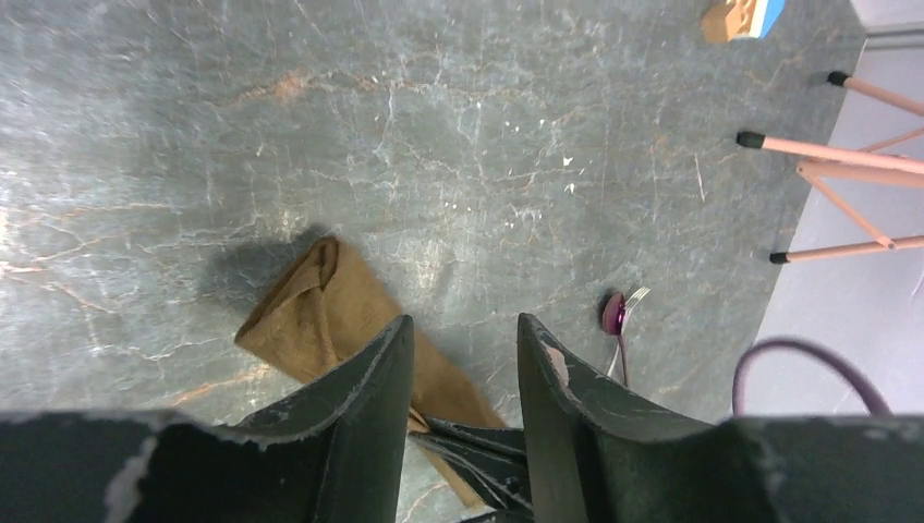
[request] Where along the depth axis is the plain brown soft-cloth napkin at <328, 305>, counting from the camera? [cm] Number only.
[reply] 28.2
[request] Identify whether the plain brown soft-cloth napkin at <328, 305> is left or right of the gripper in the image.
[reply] left
